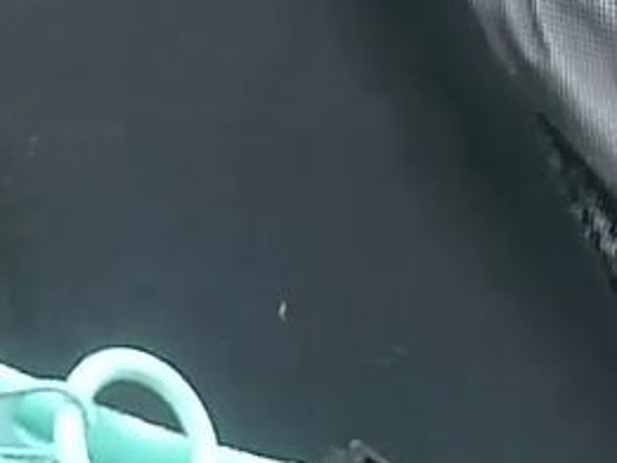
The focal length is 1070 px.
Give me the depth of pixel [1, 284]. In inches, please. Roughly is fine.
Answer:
14 in
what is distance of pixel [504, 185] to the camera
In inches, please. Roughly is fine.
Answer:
21 in
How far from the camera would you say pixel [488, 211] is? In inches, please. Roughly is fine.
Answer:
20 in
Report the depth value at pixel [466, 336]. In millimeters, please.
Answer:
466 mm
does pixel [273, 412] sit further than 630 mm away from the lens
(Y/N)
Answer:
N
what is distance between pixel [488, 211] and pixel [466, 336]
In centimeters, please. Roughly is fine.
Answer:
7 cm
